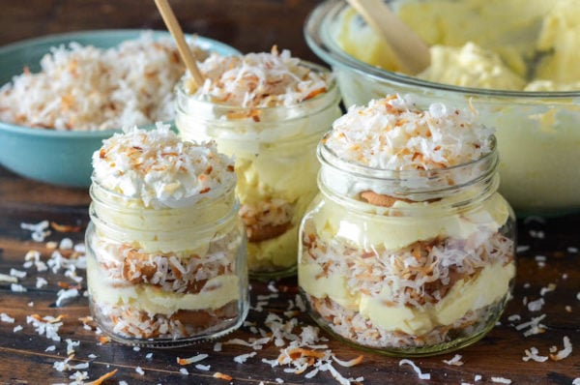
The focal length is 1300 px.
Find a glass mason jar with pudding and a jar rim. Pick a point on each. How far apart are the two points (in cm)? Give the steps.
Glass mason jar with pudding: at (408, 230), depth: about 61.9 cm
Jar rim: at (393, 174), depth: about 61.0 cm
Gap in the image plane: about 2.8 cm
Depth gap = 61.9 - 61.0 = 0.9 cm
Total distance = sqrt(gap in the image plane^2 + depth gap^2) = sqrt(2.8^2 + 0.9^2) = 2.9 cm
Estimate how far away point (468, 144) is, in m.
0.626
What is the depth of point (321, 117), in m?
0.707
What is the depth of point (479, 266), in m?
0.629
